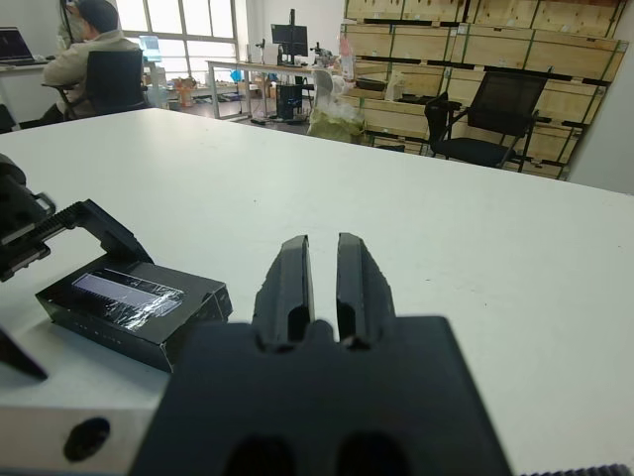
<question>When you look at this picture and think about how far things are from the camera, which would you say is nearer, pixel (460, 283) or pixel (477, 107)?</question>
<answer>Pixel (460, 283)</answer>
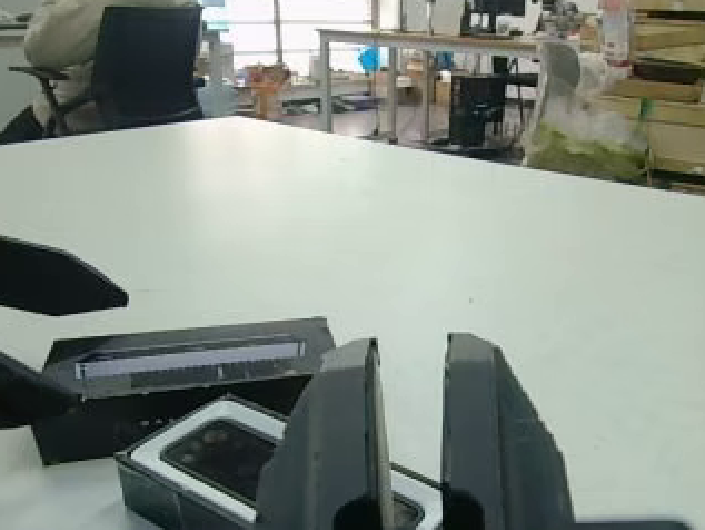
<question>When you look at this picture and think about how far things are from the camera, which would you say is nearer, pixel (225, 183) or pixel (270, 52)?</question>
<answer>Pixel (225, 183)</answer>
